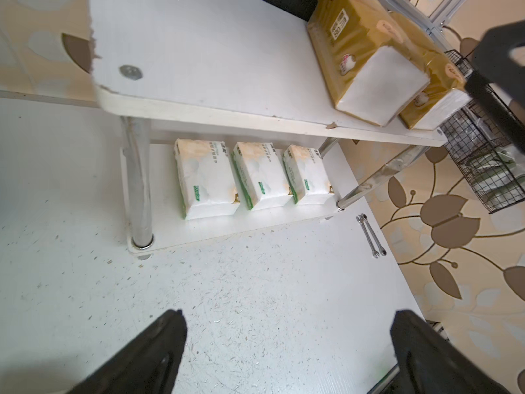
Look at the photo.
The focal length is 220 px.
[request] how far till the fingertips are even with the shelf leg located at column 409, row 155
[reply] 37.0 centimeters
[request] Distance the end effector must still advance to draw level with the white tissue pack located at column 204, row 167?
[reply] 30.6 centimeters
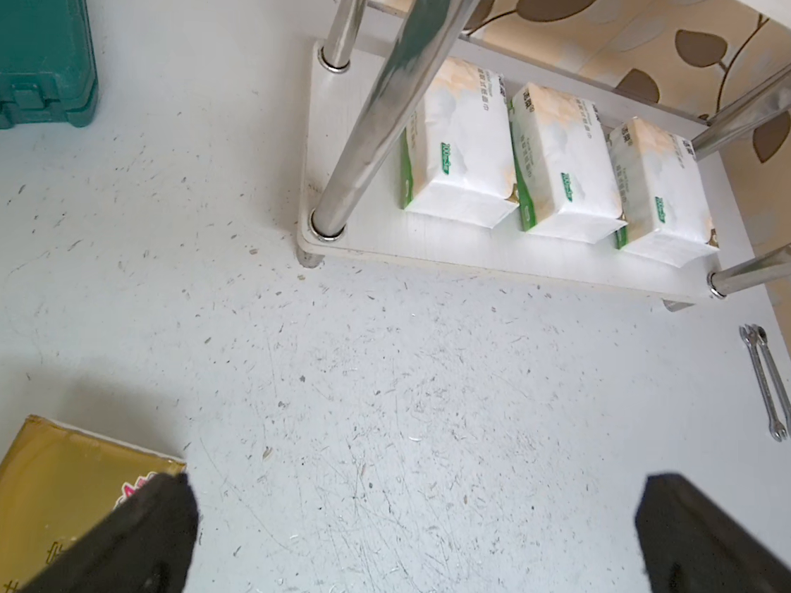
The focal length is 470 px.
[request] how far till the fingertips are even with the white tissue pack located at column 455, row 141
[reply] 30.8 centimeters
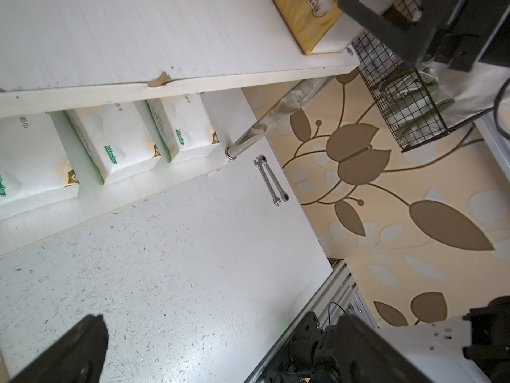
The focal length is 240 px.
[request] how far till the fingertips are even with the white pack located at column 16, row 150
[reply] 20.6 centimeters
